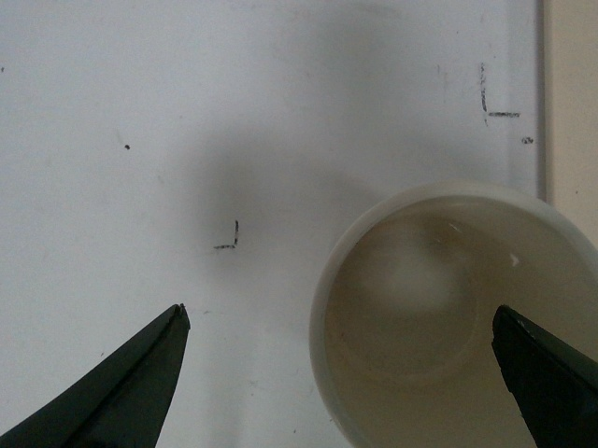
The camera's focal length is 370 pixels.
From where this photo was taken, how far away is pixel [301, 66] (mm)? 203 millimeters
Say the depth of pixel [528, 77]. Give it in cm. 19.9 centimeters
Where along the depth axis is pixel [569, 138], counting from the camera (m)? 0.193 meters
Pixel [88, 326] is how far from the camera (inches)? 7.4 inches
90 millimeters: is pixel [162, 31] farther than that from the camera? yes
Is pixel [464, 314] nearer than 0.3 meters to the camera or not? yes
